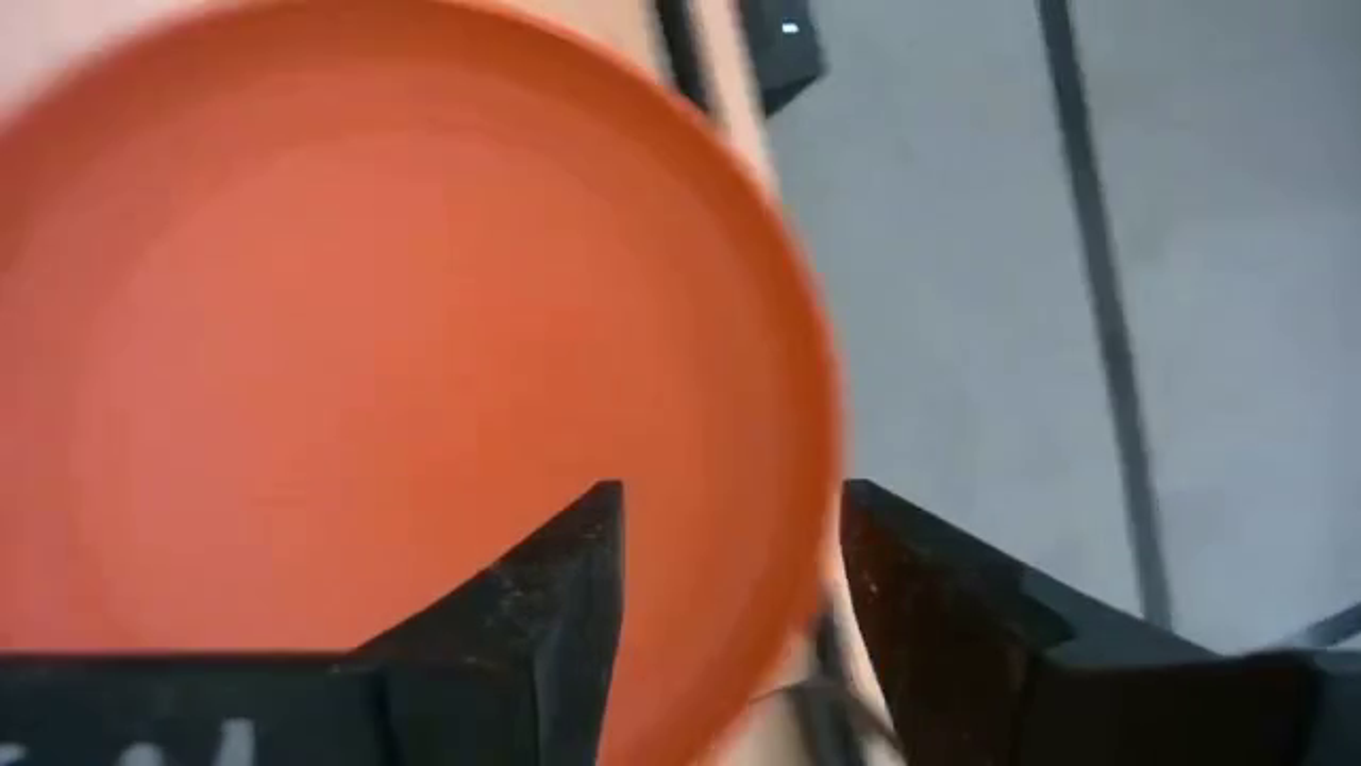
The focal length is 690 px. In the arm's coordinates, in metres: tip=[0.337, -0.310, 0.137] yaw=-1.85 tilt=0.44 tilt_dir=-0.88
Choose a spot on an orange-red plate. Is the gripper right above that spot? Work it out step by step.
Orange-red plate: at (407, 362)
Spot straight below the gripper: (620, 445)
Gap right in the picture ≈ -0.062 m
Gap up in the picture ≈ 0.025 m
Picture right, in the arm's axes = (cos(yaw), sin(yaw)) = (cos(-1.85), sin(-1.85)) = (-0.276, -0.961)
Picture up, in the arm's axes = (-sin(yaw), cos(yaw)) = (0.961, -0.276)
Move = gap right · picture right + gap up · picture up = -0.062 · (-0.276, -0.961) + 0.025 · (0.961, -0.276) = (0.041, 0.053) m
New position = tip + move = (0.337, -0.310) + (0.041, 0.053) = (0.378, -0.257) m
Distance to move = √(0.041² + 0.053²) = 0.067 m
Lined up (within 0.02 m)? 0.067 ≥ 0.02, so no
